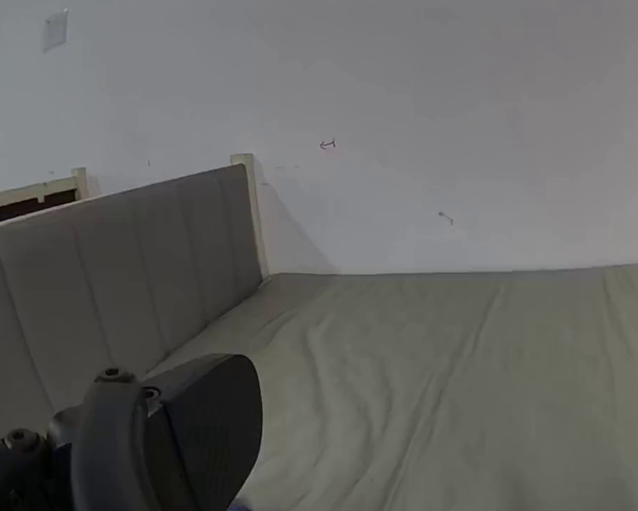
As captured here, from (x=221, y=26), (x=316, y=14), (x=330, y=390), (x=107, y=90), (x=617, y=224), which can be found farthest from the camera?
(x=107, y=90)

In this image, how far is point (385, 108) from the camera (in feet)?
3.412

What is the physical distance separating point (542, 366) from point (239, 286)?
815 mm

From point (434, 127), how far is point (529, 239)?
1.356ft

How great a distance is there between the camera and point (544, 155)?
91.4 cm

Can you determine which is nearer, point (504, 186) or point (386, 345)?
point (386, 345)

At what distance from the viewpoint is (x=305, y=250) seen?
4.175 feet

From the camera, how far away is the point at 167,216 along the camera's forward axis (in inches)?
35.17

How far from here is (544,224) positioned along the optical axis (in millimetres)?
974

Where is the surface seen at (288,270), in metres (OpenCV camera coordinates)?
(-0.099, 0.048, 1.320)

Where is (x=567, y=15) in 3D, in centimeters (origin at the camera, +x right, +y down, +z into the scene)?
(61.5, -62.0, 76.4)

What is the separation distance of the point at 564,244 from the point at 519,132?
0.346 m

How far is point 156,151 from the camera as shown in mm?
1393

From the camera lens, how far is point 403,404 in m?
0.622

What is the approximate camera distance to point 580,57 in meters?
0.789

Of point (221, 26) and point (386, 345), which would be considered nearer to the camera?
point (386, 345)

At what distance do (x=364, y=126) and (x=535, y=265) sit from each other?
630 millimetres

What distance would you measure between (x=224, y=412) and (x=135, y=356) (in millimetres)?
804

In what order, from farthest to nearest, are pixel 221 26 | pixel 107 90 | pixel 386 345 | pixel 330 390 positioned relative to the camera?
pixel 107 90
pixel 221 26
pixel 386 345
pixel 330 390

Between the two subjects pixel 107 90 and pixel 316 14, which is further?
pixel 107 90

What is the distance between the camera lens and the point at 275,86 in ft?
3.749

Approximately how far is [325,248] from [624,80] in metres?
1.001

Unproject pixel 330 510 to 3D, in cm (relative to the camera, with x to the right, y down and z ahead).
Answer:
(-1.1, 31.5, 45.0)
